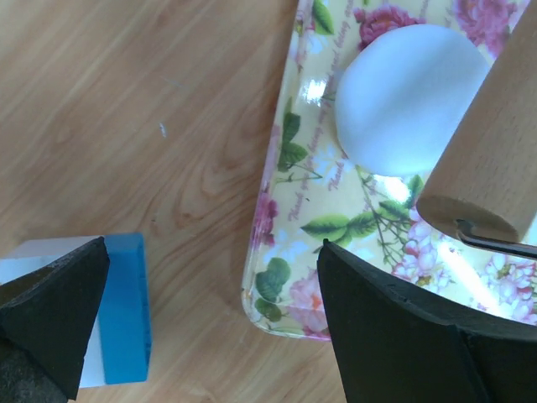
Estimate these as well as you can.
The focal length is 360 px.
aim check on the floral tray at (x=324, y=201), tolerance 4 cm
(A) Yes
(B) No

B

am i left of the wooden roller handle at (x=487, y=185)
(A) No
(B) Yes

B

Tell me whether the jaws would still fall short of the floral tray at (x=324, y=201) once pushed 2.4 cm along their axis.
(A) Yes
(B) No

A

